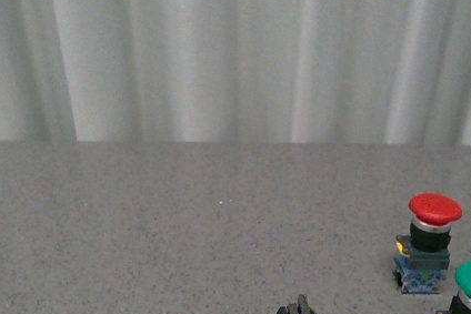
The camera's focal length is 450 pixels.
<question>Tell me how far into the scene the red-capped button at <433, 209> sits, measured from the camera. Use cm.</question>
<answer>Roughly 32.8 cm.</answer>
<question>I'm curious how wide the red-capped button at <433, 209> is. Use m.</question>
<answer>Around 0.037 m, I'd say.</answer>
